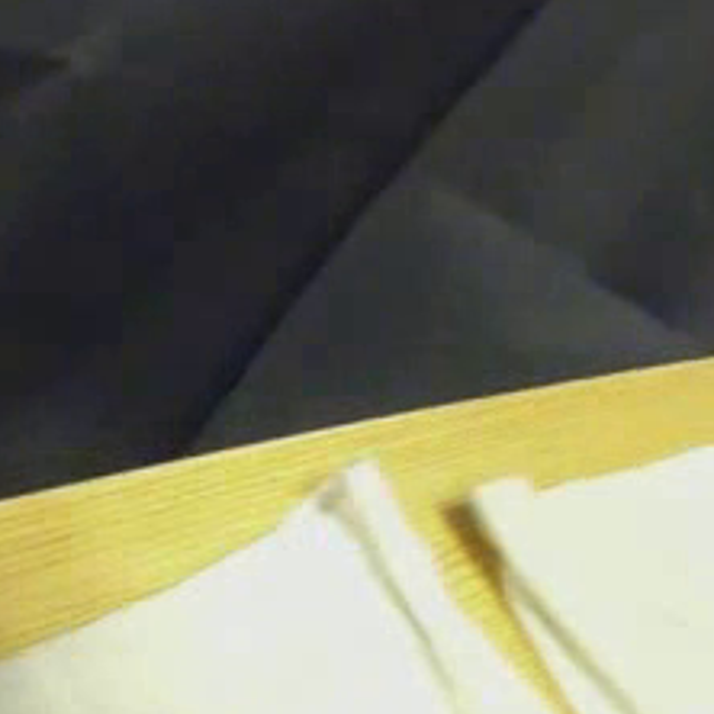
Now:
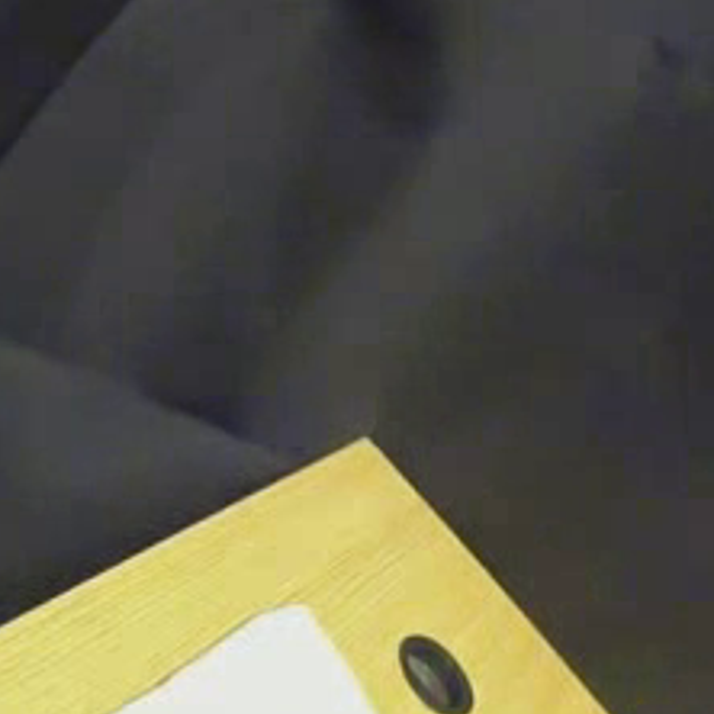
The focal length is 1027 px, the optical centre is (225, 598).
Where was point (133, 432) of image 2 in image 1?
[579, 308]
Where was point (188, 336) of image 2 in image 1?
[638, 225]
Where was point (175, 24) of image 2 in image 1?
out of view
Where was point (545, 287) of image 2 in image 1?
out of view
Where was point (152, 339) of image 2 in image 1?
[605, 233]
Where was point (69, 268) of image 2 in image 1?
[542, 159]
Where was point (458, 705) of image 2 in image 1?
out of view
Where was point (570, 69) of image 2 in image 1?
out of view
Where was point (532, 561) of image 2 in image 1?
out of view
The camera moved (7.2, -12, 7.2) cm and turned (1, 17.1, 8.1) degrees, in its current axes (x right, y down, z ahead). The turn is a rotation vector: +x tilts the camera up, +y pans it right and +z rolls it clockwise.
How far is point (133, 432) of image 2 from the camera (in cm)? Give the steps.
Match in image 1: (579, 308)
Lens distortion: too large to triangulate
Depth by eye ~ 68.9 cm
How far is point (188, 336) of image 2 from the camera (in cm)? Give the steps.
Match in image 1: (638, 225)
Lens distortion: too large to triangulate
Depth by eye ~ 65.9 cm
